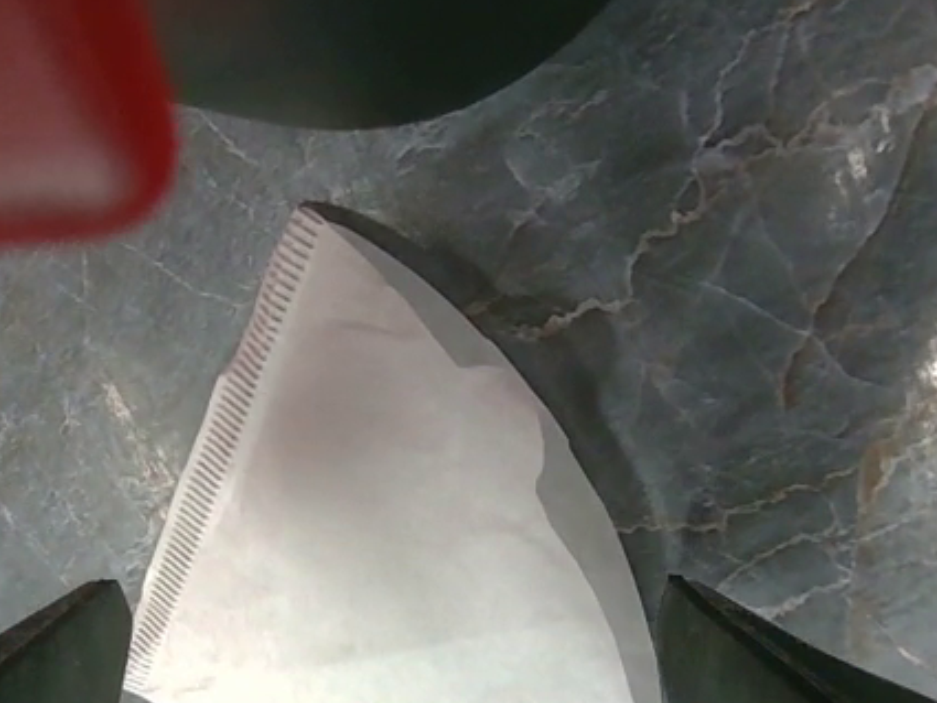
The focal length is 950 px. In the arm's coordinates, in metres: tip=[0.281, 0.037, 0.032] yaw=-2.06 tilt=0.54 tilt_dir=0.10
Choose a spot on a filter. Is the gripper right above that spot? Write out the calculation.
Filter: pixel (402, 600)
Going straight down, the gripper lands at: (418, 560)
Offset right in the image ~ -0.003 m
Offset up in the image ~ -0.009 m
Image right, in the arm's axes = (cos(yaw), sin(yaw)) = (cos(-2.06), sin(-2.06)) = (-0.470, -0.883)
Image up, in the arm's axes = (-sin(yaw), cos(yaw)) = (0.883, -0.470)
Move = offset right * image right + offset up * image up = -0.003 * (-0.470, -0.883) + (-0.009) * (0.883, -0.470) = (-0.007, 0.007) m
New position = tip + move = (0.281, 0.037) + (-0.007, 0.007) = (0.274, 0.044) m
Length of the move = sqrt((-0.007)**2 + 0.007**2) = 0.010 m
Lined up (within 0.02 m)? 0.010 < 0.02, so yes
